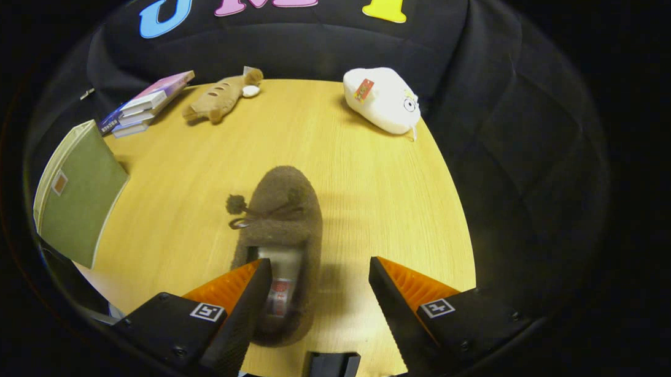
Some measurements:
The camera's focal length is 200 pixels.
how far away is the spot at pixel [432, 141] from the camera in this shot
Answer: About 39.2 centimeters
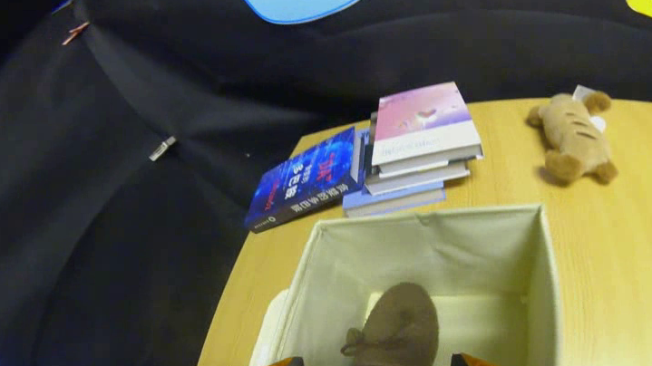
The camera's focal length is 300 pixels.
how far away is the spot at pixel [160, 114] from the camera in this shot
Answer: About 83.3 centimeters
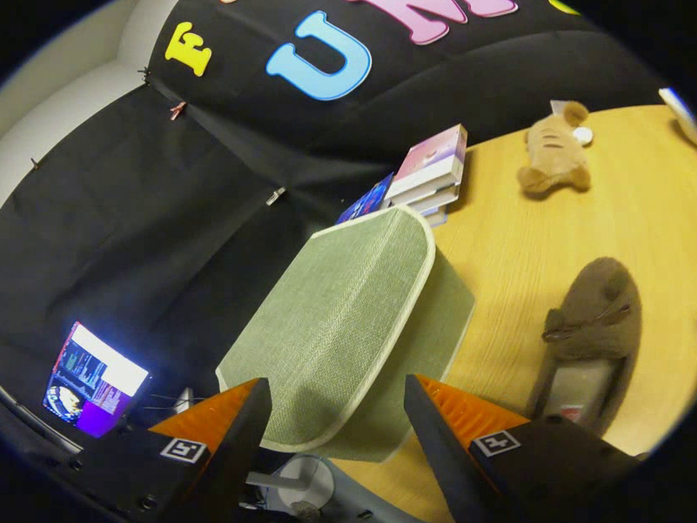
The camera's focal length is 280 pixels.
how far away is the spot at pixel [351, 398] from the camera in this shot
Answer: About 17.8 centimeters
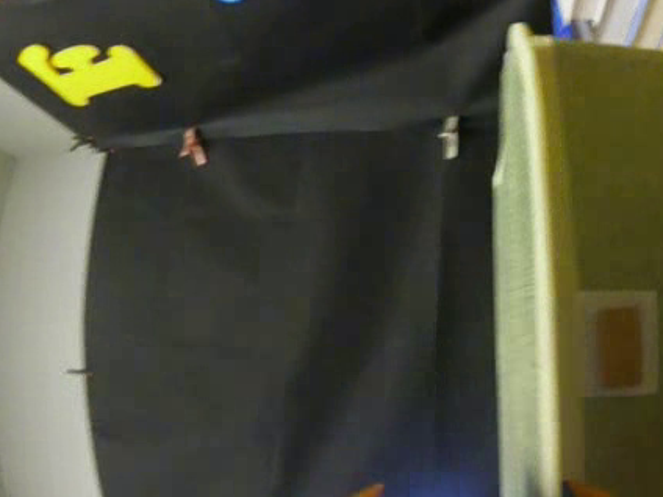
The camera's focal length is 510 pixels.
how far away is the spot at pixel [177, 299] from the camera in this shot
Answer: About 125.2 centimeters
